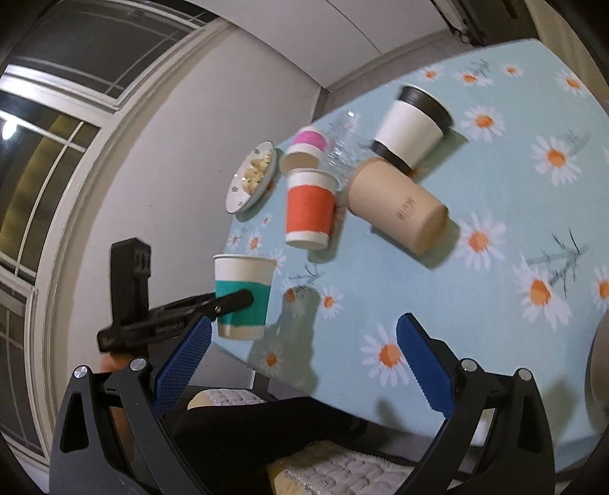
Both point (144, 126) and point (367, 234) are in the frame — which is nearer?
point (367, 234)

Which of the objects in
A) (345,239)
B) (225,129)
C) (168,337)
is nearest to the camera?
(168,337)

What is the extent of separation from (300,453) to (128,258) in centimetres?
51.8

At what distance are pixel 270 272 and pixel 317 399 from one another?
6.33 inches

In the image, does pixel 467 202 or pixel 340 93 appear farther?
pixel 340 93

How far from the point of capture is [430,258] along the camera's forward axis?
7.82 inches

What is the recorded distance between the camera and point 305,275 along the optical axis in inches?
12.86

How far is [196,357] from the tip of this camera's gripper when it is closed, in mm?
63

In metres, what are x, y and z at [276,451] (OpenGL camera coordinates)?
(-0.051, -0.405, -0.347)

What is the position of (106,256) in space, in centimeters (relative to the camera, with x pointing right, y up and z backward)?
(-64.4, -0.9, -57.0)

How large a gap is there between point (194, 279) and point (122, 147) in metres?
0.58

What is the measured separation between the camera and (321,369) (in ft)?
0.81

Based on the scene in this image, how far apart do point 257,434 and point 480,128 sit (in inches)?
23.42

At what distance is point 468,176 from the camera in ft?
0.61

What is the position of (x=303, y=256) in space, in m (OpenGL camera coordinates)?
(0.002, -0.005, -0.343)

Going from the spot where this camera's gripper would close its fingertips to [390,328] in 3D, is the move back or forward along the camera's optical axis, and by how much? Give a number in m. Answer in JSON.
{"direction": "forward", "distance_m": 0.078}

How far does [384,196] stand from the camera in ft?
0.63

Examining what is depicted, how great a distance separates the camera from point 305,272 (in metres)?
0.33

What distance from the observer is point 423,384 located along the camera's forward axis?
0.247 feet

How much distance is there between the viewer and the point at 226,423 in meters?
0.33

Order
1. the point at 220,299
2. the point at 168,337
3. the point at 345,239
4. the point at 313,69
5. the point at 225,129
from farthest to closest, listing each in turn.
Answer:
the point at 313,69
the point at 225,129
the point at 345,239
the point at 220,299
the point at 168,337

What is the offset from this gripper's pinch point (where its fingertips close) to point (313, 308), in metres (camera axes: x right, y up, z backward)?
(0.014, -0.034, -0.163)

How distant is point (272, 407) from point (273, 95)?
1.39 m

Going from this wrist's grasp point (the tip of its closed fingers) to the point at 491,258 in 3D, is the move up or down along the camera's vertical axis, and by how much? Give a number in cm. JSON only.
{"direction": "up", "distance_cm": 3.2}

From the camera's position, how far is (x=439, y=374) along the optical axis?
0.213 ft

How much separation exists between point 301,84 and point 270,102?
373mm

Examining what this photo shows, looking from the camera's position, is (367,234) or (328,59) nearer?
(367,234)
